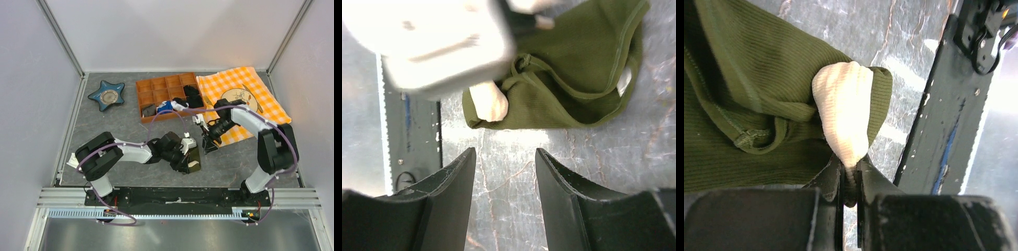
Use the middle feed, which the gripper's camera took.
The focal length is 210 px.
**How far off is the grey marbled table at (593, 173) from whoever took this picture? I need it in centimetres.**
Depth: 19.8 cm.

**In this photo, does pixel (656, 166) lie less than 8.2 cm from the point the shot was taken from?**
No

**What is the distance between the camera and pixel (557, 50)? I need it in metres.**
Pixel (557, 50) sits about 0.196 m away.

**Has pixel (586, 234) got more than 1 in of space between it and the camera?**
Yes

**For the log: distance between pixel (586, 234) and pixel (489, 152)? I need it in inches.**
Just about 7.7 in.

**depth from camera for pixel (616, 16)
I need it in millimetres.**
That's 169 mm.

